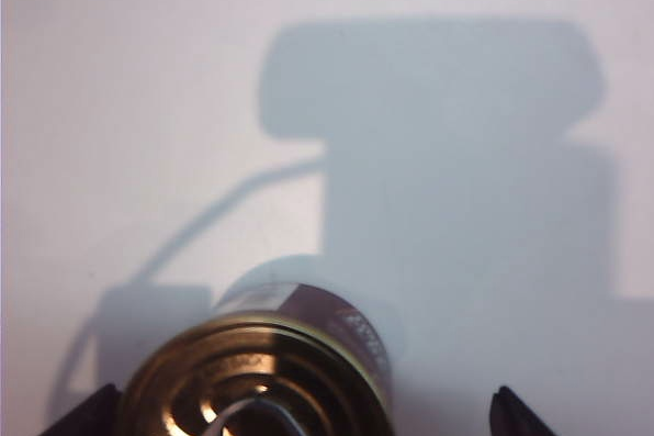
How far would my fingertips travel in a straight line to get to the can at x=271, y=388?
Approximately 0.4 in

